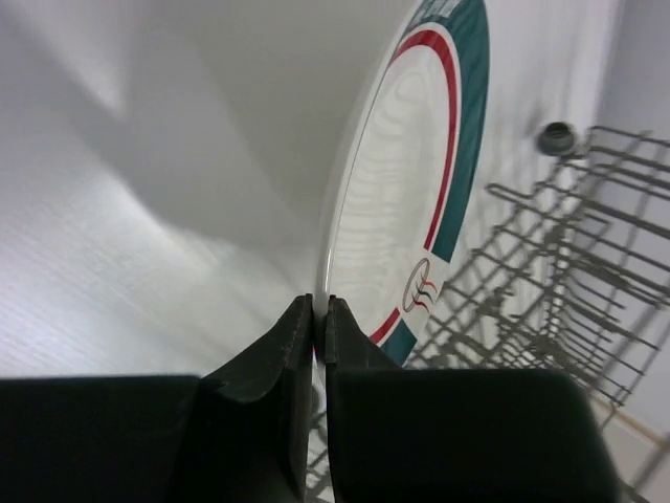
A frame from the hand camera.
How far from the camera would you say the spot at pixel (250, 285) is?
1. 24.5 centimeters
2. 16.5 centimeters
1
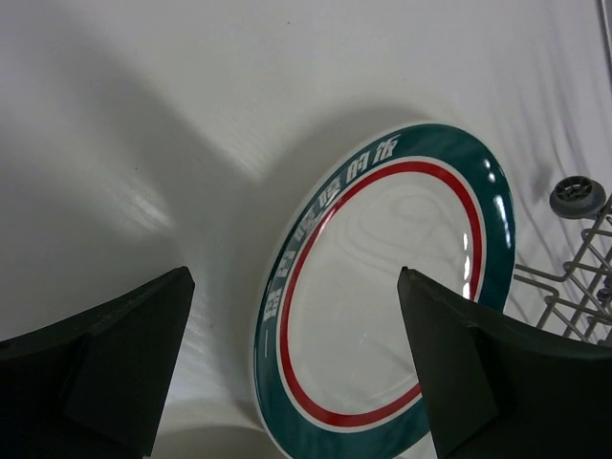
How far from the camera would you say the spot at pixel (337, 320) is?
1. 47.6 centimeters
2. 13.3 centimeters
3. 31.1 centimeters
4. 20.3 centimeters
4
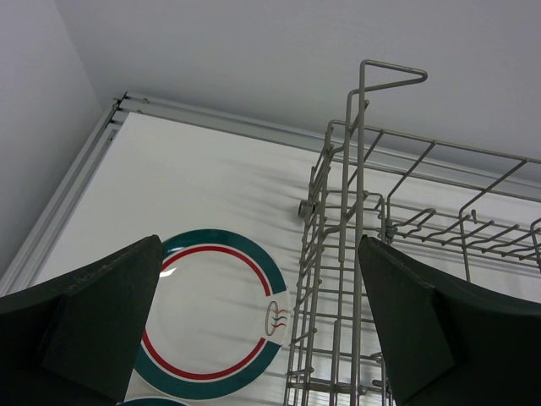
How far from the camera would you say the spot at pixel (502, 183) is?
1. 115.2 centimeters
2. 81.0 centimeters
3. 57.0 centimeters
3
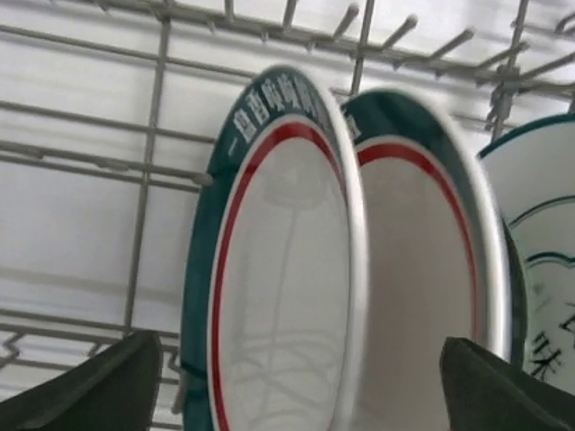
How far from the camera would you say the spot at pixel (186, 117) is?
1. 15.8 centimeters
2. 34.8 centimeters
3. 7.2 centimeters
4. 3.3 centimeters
2
